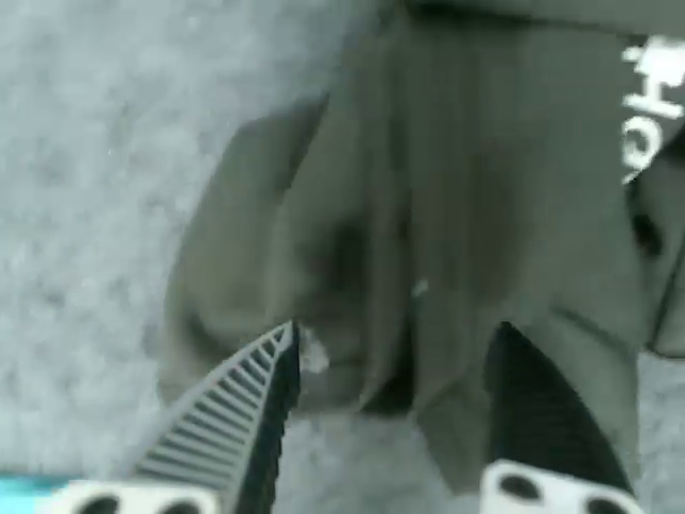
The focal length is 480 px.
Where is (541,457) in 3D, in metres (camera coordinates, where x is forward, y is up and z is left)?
(0.081, -0.033, -0.034)

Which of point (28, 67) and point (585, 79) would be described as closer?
point (585, 79)

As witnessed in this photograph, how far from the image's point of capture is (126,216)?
0.590 ft

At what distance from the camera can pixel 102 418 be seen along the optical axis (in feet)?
0.645

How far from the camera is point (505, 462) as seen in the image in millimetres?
80

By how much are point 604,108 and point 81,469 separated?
0.235 m

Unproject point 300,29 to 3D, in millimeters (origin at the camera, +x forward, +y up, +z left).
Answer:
(169, 80, 14)

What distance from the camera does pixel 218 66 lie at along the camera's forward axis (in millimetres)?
170

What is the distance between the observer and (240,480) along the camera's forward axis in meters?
0.079

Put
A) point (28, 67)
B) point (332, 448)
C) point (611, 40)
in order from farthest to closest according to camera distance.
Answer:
1. point (332, 448)
2. point (28, 67)
3. point (611, 40)

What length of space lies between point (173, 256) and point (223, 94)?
62 millimetres

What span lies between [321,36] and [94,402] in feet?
0.543

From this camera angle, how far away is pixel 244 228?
176mm

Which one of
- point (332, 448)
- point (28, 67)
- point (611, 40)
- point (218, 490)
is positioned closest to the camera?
point (218, 490)

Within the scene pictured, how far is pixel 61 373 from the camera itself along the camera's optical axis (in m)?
0.192

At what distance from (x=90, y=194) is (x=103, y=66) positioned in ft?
0.147

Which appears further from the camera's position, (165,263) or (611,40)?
(165,263)

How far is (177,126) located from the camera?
0.569 feet

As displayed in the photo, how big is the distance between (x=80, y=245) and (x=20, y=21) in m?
0.079

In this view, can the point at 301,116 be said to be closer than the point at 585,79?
No

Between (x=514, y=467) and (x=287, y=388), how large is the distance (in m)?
0.054

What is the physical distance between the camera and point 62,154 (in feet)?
0.571

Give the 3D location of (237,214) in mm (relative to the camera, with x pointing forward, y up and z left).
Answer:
(175, 16, 38)
